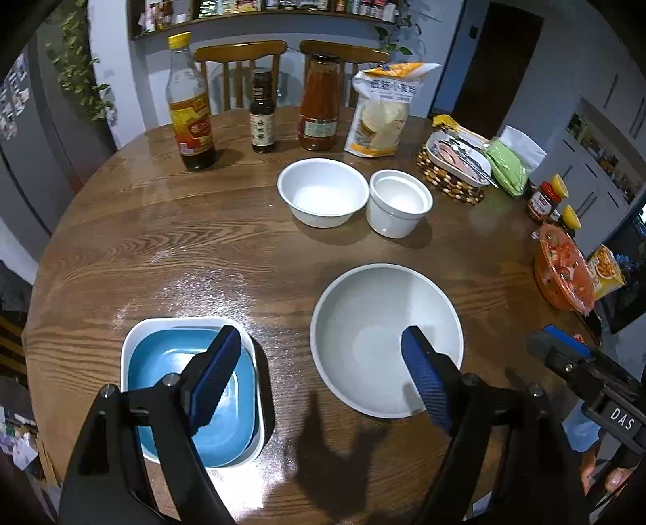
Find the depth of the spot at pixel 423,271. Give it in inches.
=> 12.1 inches
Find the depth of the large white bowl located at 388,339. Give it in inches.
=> 9.8 inches
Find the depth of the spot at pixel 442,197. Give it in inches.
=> 15.9 inches
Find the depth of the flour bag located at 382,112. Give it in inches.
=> 14.2 inches
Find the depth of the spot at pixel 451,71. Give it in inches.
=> 87.0 inches
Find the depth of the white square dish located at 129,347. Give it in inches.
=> 7.1 inches
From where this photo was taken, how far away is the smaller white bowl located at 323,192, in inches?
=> 13.8 inches
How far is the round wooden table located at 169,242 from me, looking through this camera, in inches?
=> 11.3 inches
